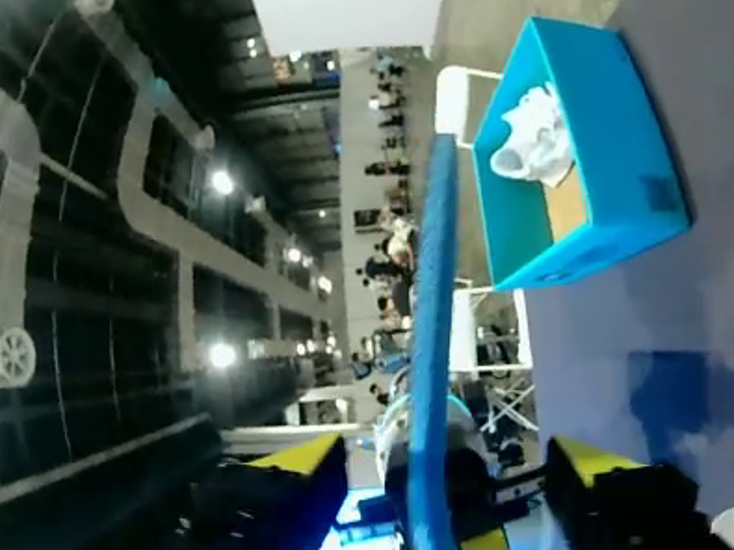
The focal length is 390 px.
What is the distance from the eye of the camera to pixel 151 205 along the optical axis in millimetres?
5282

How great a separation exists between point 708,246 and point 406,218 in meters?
6.69

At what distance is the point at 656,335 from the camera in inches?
15.60

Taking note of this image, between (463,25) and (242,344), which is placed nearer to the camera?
(463,25)

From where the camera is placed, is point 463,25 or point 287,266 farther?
point 287,266

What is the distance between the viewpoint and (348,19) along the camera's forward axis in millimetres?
4972

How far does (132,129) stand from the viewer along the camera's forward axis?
470.5cm

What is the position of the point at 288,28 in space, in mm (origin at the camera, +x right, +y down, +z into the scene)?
(-1379, -3725, 5081)

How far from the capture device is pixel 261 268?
7495mm

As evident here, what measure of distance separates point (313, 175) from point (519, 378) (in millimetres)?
5925

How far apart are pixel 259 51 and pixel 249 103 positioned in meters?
1.15

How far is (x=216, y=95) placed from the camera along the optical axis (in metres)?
6.87

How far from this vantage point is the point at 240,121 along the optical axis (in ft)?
23.70

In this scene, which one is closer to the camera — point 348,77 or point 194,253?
point 194,253

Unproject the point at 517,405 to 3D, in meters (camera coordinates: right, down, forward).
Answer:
(1.210, 1.084, 2.917)

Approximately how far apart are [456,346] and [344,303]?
532.0 cm

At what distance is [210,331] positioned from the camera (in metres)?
6.58

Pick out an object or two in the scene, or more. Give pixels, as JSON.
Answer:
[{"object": "insole", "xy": [432, 398]}]
